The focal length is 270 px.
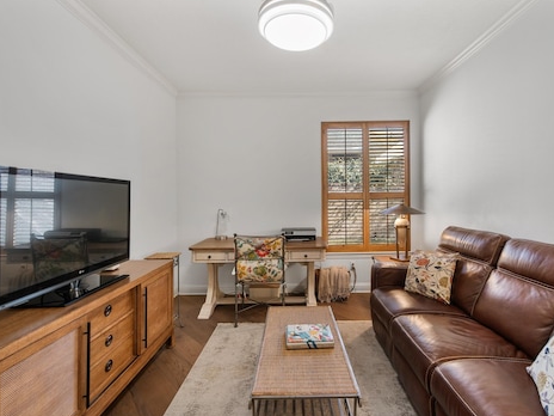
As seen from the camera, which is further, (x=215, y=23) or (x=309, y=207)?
(x=309, y=207)

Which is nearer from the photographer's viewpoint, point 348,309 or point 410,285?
point 410,285

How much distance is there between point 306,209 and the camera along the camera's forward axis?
12.0ft

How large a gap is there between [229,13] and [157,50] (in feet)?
3.27

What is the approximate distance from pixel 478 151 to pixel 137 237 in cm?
342

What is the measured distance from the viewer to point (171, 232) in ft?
11.8

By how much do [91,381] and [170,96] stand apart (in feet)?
10.2

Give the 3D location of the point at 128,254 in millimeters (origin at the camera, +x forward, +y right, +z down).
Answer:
(2215, -1134, 357)

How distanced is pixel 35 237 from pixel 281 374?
1.39 metres

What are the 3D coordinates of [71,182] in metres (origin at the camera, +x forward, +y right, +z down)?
(1.67, -1.17, -0.15)

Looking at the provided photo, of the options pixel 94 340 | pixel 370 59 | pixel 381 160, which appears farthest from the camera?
pixel 381 160

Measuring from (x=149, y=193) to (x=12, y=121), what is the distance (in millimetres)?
1456

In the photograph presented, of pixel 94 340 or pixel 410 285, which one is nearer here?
pixel 94 340

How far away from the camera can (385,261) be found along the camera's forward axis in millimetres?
2521

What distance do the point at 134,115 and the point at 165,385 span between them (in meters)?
2.40

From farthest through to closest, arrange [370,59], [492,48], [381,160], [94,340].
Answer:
[381,160] > [370,59] > [492,48] > [94,340]

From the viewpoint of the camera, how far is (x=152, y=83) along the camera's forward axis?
3130 mm

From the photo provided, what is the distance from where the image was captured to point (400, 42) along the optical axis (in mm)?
2385

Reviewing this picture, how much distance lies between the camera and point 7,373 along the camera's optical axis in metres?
1.13

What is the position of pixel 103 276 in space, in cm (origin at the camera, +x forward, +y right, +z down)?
(198, -118, 47)

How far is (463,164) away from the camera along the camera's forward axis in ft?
8.54

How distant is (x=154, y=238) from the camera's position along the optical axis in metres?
3.18

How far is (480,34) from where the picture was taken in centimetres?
221
